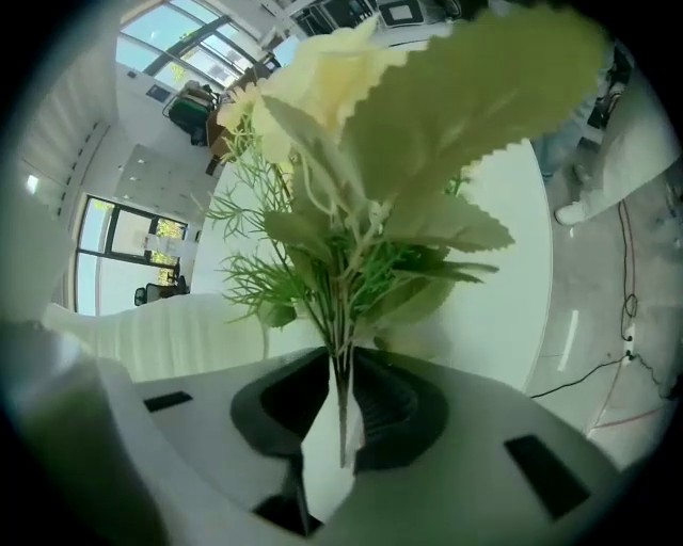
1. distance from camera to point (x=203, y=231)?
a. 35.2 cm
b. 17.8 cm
a.
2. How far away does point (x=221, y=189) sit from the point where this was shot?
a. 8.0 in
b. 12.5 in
b.
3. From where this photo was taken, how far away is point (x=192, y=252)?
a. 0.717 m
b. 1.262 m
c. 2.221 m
c.
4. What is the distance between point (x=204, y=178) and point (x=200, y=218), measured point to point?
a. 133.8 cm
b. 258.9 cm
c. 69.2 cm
c.
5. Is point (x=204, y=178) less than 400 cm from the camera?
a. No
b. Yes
b.
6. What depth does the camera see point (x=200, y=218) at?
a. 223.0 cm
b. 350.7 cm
a.
